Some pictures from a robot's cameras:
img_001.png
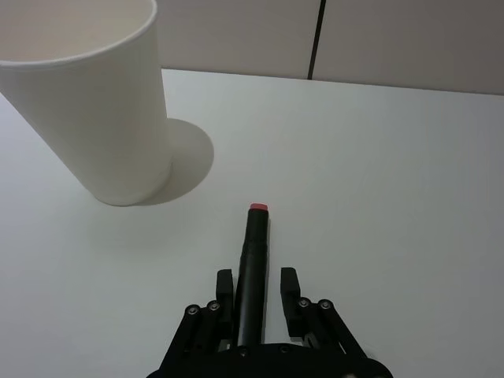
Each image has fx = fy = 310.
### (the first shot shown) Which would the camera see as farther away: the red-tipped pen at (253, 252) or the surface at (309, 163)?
the surface at (309, 163)

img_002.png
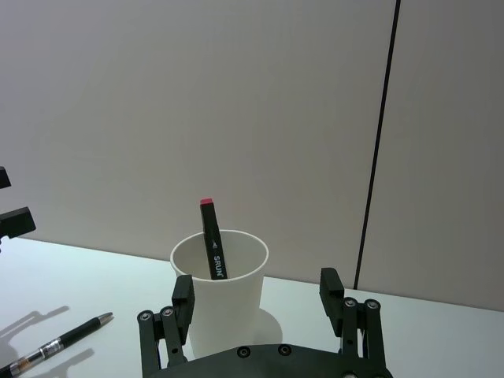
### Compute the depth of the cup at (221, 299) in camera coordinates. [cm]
25.6 centimetres

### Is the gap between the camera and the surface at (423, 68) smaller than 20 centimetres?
no

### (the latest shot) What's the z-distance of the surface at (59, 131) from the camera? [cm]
44.3 centimetres

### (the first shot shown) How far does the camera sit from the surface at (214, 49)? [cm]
32.0 centimetres

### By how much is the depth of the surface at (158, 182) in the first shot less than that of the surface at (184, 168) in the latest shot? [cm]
18.6 centimetres

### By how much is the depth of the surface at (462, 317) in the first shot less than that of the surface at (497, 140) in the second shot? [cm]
12.7 centimetres

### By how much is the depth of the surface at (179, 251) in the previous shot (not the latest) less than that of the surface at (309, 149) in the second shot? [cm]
16.3 centimetres

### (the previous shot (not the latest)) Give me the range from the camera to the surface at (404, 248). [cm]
21.5 centimetres

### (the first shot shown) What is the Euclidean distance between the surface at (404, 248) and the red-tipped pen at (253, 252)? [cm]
11.3 centimetres

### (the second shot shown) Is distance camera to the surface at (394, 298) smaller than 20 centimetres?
no

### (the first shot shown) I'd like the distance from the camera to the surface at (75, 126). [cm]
16.5 centimetres

